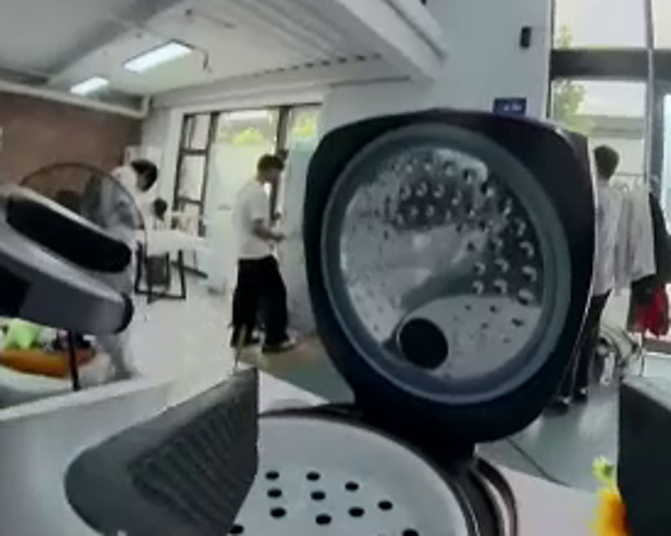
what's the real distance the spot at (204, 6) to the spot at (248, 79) 6.3 ft.
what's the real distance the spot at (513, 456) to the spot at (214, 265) 14.9 ft.
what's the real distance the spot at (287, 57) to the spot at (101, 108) 12.4 ft.
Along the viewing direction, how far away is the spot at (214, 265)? 17.3 ft.
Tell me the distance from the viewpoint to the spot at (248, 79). 14.9 ft.
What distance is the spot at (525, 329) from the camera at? 0.8 ft.
